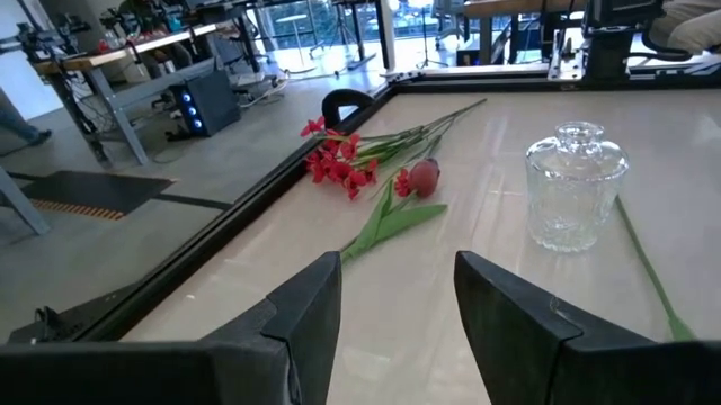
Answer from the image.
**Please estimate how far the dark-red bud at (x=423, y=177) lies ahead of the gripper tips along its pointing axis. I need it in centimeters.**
29.3

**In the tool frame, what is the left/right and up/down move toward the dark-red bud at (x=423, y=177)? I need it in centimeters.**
5.3 to the right / 5.2 down

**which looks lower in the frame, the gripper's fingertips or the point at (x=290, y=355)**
The point at (x=290, y=355)

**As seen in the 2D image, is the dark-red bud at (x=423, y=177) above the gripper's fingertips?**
Yes

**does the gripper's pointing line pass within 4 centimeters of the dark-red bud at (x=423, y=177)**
No

